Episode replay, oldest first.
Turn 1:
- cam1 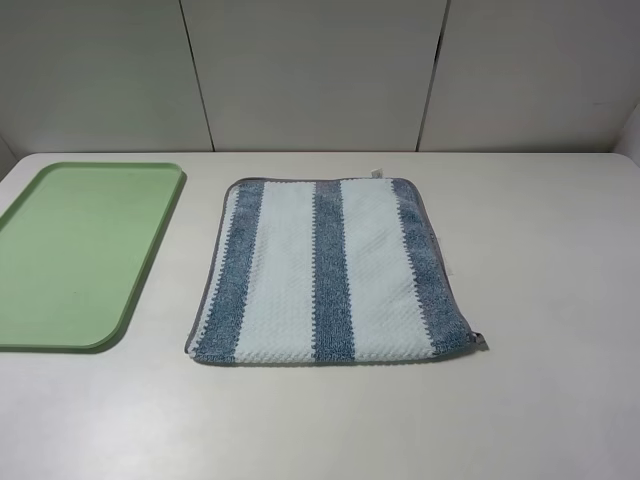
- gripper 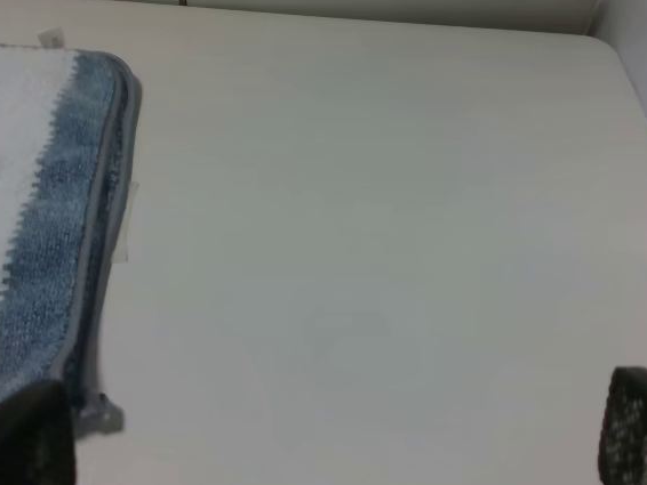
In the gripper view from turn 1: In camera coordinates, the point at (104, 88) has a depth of 22 in.
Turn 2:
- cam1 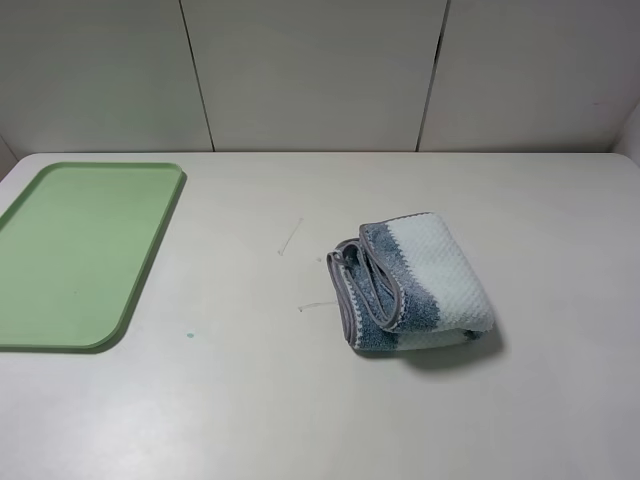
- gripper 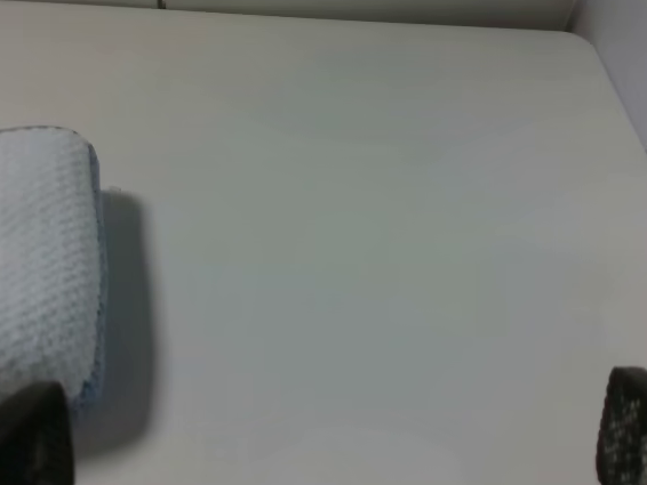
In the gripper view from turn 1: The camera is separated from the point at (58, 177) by 19 in.
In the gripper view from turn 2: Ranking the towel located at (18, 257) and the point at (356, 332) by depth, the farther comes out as the point at (356, 332).
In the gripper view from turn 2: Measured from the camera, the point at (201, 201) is 20 in away.
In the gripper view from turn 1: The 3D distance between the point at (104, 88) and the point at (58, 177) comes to 4 in.
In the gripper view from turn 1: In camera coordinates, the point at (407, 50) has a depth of 26 in.
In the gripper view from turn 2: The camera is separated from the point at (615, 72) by 26 in.
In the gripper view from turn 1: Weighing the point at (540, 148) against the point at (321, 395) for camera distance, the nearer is the point at (321, 395).
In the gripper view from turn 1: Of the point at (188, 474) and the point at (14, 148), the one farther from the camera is the point at (14, 148).
